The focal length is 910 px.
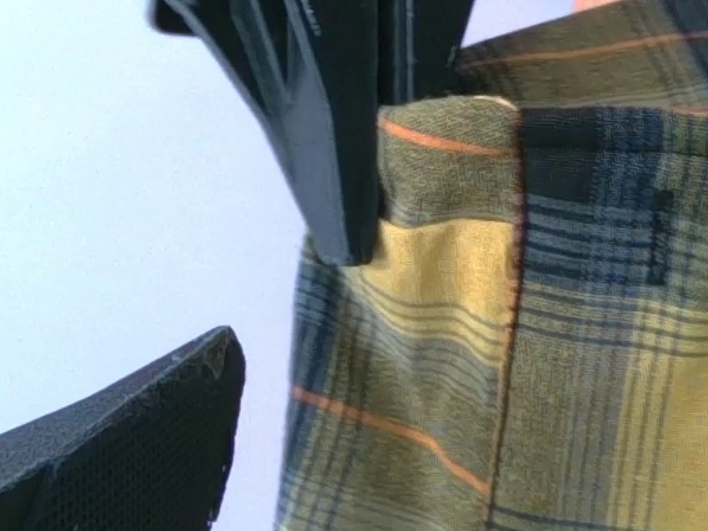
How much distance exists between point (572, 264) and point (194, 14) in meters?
0.101

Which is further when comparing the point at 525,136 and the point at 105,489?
the point at 525,136

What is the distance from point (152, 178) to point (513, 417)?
1.826 ft

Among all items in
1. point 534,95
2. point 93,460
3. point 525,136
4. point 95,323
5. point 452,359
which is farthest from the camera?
point 95,323

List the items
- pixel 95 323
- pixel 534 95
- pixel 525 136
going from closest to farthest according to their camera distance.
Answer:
pixel 525 136 → pixel 534 95 → pixel 95 323

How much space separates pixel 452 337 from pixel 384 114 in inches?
1.71

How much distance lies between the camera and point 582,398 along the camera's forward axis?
0.165m

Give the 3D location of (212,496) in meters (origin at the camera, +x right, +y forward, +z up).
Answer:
(-0.020, 0.139, -0.034)

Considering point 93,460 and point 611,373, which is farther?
point 611,373

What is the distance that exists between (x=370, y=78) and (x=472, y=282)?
0.041 m

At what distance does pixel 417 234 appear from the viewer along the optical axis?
166 mm

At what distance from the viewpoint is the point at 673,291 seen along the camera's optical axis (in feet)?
0.506

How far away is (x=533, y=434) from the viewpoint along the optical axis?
0.168m

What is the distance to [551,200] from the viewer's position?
15.6 centimetres

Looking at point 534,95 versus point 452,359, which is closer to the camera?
point 452,359

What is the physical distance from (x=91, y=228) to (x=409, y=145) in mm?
546

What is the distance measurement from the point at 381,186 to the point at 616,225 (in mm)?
43

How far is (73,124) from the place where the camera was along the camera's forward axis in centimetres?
67.9

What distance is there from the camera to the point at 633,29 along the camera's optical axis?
204mm

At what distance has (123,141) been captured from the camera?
2.255ft

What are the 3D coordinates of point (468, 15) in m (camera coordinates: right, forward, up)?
(0.022, 0.171, 0.048)

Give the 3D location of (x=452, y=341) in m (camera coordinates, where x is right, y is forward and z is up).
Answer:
(0.019, 0.171, -0.014)

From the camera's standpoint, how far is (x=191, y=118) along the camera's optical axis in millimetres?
702
